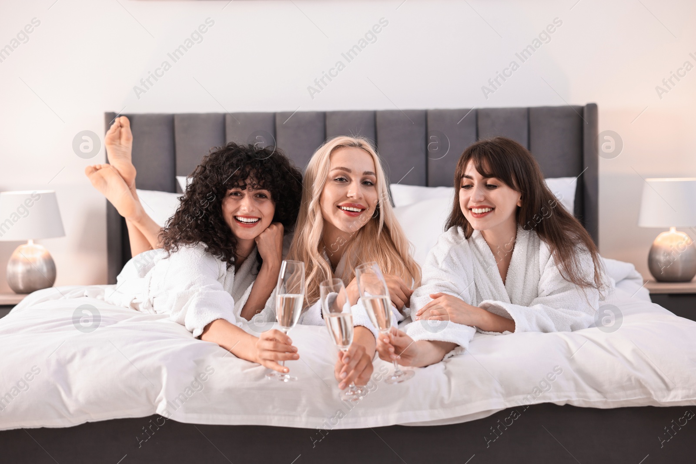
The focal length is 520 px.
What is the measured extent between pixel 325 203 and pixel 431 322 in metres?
0.63

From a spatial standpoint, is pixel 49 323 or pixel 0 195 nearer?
pixel 49 323

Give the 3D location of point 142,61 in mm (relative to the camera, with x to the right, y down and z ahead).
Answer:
(-1162, -961, 2918)

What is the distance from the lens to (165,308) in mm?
1610

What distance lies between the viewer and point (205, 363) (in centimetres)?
121

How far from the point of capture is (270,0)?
288 cm

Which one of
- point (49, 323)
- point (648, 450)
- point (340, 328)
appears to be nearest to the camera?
point (340, 328)

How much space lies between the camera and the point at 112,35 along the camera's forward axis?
2.91 m

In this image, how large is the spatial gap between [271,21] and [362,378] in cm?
236

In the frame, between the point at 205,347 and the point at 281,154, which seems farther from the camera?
the point at 281,154

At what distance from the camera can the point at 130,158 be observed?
96.8 inches

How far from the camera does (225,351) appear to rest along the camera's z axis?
128 cm

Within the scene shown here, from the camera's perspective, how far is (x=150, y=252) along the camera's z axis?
6.89ft

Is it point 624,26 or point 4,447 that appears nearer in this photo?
point 4,447

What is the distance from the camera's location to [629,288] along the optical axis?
6.93 ft

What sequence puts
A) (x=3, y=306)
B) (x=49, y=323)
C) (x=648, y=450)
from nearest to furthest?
(x=648, y=450), (x=49, y=323), (x=3, y=306)

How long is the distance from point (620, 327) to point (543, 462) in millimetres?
429

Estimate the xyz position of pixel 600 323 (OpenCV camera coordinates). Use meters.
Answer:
(0.73, 0.26, 1.49)

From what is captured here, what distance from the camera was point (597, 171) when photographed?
2.72 meters

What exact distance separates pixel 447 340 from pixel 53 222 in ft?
7.36

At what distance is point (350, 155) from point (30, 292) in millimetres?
1911

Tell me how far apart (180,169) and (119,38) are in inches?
33.6

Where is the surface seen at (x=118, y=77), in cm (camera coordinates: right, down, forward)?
(-130, -88, 293)
